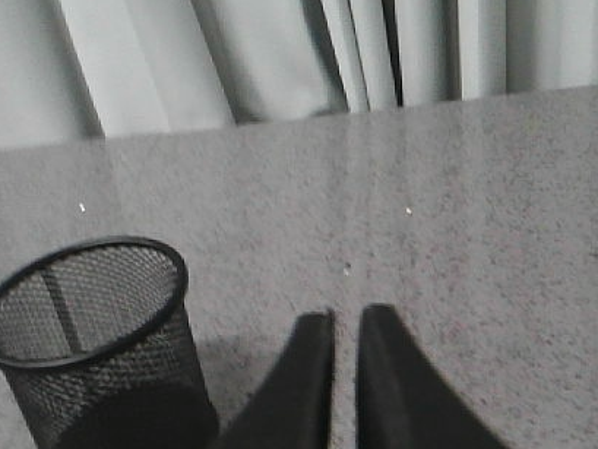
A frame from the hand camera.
What is the Euclidean distance between the point at column 60, row 348 and the point at column 51, row 249 in centimetres? A rough figure will do.
20 centimetres
Estimate the camera's range to the point at column 527, row 148. [centimetres] A rough figure will do.
58 centimetres
Identify the one closer to the camera: the point at column 391, row 277 or the point at column 38, row 25.
the point at column 391, row 277
Find how much deeper the point at column 51, row 249 is than the point at column 60, row 348 in this image. [centimetres] A rough figure will do.
18 centimetres
Depth to the point at column 342, row 117, please. [centimetres] A rough figure will do.
68 centimetres
How far into the scene is the point at column 597, row 116, counting from the camera in centimetres? A rough figure will do.
61 centimetres
